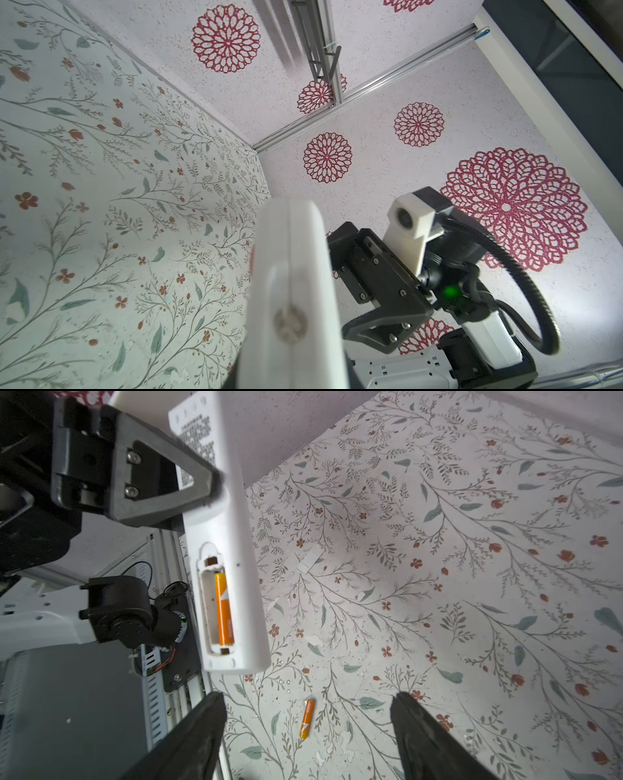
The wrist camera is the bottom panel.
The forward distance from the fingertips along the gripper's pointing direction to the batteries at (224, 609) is 0.06 m.
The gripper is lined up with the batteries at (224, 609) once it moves 0.05 m left and 0.01 m up.
